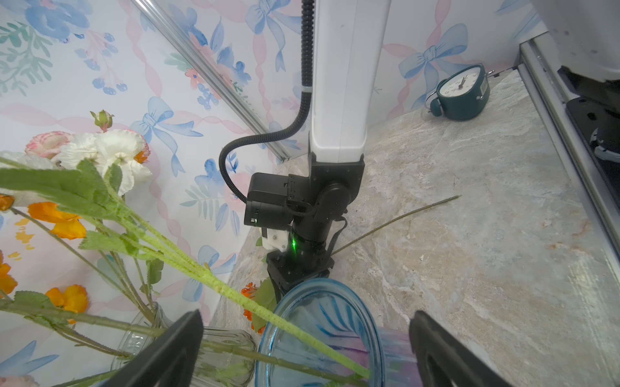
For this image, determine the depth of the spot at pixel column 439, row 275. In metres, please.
0.315 meters
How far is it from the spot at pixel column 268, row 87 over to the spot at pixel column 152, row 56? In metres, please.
0.315 meters
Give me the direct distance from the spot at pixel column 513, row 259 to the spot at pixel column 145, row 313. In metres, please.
0.513 meters
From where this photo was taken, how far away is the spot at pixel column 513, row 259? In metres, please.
0.276 meters
